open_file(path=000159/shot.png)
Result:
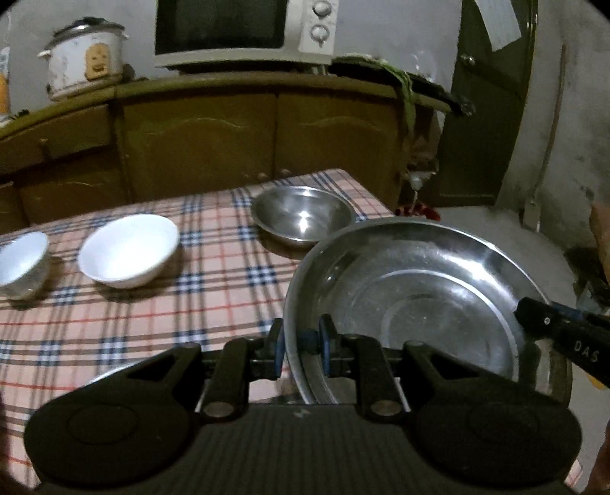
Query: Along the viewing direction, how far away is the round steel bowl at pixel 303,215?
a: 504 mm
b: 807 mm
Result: a
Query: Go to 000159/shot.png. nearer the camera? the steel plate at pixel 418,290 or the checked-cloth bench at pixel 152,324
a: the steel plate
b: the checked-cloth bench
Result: a
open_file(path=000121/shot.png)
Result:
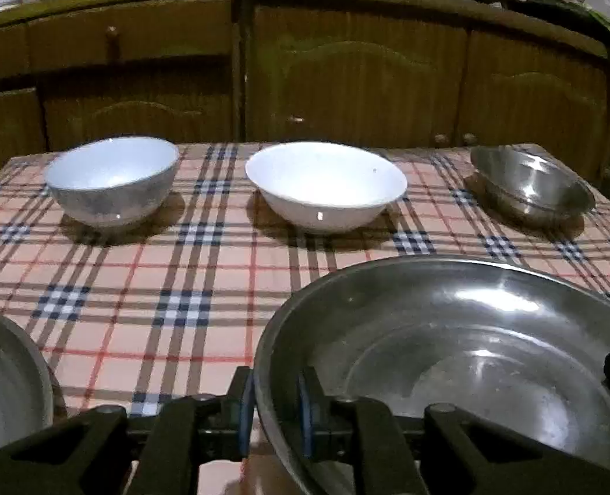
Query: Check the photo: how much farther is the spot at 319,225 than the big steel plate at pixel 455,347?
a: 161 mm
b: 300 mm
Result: a
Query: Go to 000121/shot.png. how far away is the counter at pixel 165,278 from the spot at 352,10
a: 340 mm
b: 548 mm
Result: b
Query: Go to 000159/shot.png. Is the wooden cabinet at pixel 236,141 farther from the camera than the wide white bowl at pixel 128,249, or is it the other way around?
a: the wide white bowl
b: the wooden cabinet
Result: b
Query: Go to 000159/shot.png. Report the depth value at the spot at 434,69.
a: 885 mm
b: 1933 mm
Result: a
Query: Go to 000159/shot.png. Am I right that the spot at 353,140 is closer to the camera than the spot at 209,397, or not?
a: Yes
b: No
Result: b
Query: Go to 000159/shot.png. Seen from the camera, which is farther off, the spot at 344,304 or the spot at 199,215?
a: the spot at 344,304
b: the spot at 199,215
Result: b
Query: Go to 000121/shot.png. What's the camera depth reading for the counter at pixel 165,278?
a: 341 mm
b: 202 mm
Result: a
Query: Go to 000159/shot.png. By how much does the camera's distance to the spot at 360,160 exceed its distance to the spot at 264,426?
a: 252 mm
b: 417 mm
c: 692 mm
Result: c
